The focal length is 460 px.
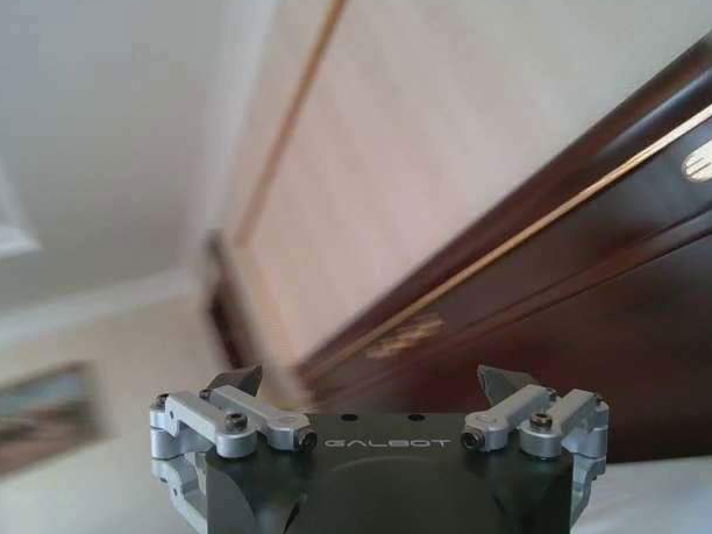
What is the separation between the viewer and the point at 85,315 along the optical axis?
3333 millimetres

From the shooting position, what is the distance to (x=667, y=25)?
25.20 inches

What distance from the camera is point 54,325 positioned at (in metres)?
3.219

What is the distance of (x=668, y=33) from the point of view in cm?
64.1

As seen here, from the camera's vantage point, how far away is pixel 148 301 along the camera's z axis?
11.915ft

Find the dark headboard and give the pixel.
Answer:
(586, 278)
